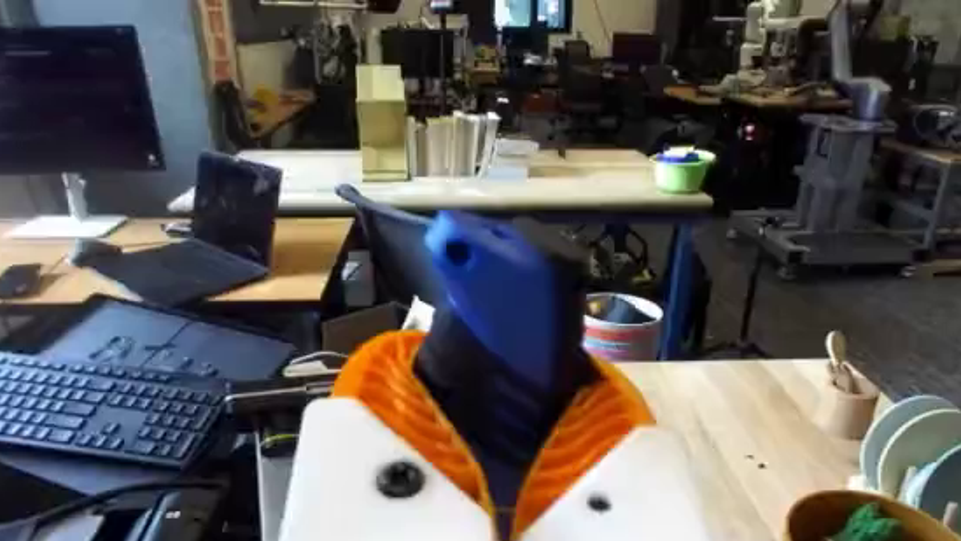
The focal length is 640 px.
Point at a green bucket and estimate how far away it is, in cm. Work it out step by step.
Position in the image: (681, 175)
Opposite edges: (655, 170), (708, 170)
Size in pixels = 708 - 655 = 53 px
Real size ~ 17.7 cm
Depth = focal length * real size / size in pixels = 640 * 17.7 / 53 = 213.7 cm
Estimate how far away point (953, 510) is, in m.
0.56
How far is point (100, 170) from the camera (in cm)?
165.6
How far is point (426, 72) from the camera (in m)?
4.92
